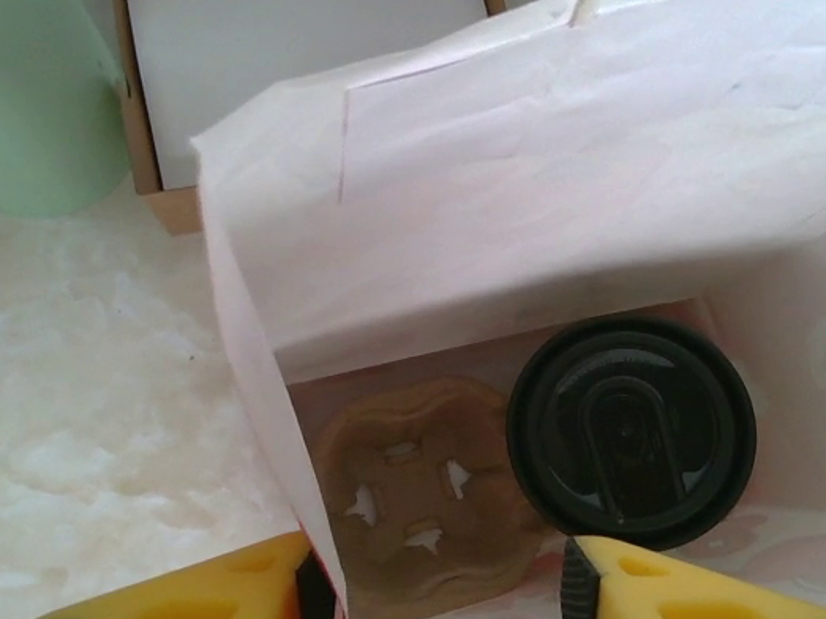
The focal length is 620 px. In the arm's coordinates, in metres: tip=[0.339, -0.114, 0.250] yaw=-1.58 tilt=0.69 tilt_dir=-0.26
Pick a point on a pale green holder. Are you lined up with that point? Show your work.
Pale green holder: at (21, 87)
Where the gripper would land if lowered straight down: (358, 498)
Gap right in the picture ≈ -0.139 m
Gap up in the picture ≈ 0.156 m
Picture right, in the arm's axes = (cos(yaw), sin(yaw)) = (cos(-1.58), sin(-1.58)) = (-0.009, -1.000)
Picture up, in the arm's axes = (-sin(yaw), cos(yaw)) = (1.000, -0.009)
Move = gap right × picture right + gap up × picture up = -0.139 × (-0.009, -1.000) + 0.156 × (1.000, -0.009) = (0.157, 0.138) m
New position = tip + move = (0.339, -0.114) + (0.157, 0.138) = (0.496, 0.024) m
Length of the move = √(0.157² + 0.138²) = 0.209 m
Lined up (within 0.02 m)? 0.209 ≥ 0.02, so no
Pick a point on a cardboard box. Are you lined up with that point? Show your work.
Cardboard box: at (296, 49)
Where the gripper would land if lowered straight down: (358, 498)
Gap right in the picture ≈ -0.043 m
Gap up in the picture ≈ 0.243 m
Picture right, in the arm's axes = (cos(yaw), sin(yaw)) = (cos(-1.58), sin(-1.58)) = (-0.009, -1.000)
Picture up, in the arm's axes = (-sin(yaw), cos(yaw)) = (1.000, -0.009)
Move = gap right × picture right + gap up × picture up = -0.043 × (-0.009, -1.000) + 0.243 × (1.000, -0.009) = (0.243, 0.041) m
New position = tip + move = (0.339, -0.114) + (0.243, 0.041) = (0.582, -0.073) m
Length of the move = √(0.243² + 0.041²) = 0.246 m
Lined up (within 0.02 m)? 0.246 ≥ 0.02, so no
